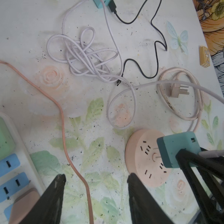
- Give me the depth of the round pink socket seen at (x=143, y=163).
- about 234 mm
- Along the approach direction, how far is the white power strip seen at (x=28, y=167) past the fingertips?
- about 52 mm
- how far left-right is the round pink socket seen at (x=143, y=163) relative to the hand
- right: 88 mm
- Does the white power strip seen at (x=28, y=167) lie left or right of the jaws?
- left
